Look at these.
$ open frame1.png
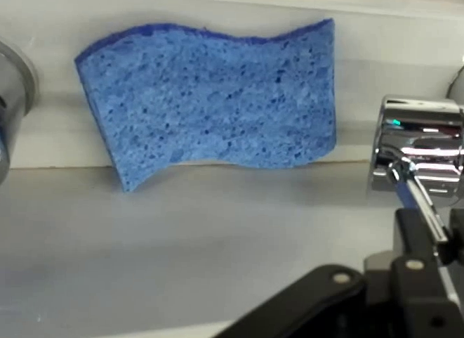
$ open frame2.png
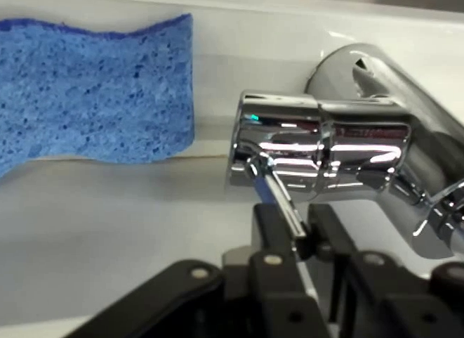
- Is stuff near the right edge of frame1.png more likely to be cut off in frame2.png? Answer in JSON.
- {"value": "no"}
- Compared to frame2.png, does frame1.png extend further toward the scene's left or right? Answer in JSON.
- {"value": "left"}
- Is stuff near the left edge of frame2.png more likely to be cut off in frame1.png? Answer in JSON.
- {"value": "no"}
